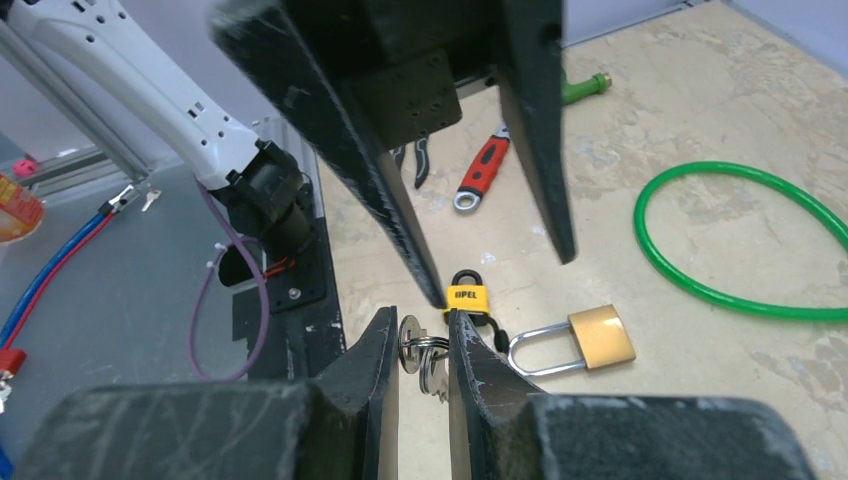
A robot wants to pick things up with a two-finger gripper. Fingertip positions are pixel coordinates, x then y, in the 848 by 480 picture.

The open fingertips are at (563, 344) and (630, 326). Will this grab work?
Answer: Yes

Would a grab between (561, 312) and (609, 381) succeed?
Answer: Yes

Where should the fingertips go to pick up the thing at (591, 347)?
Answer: [[564, 347], [633, 331]]

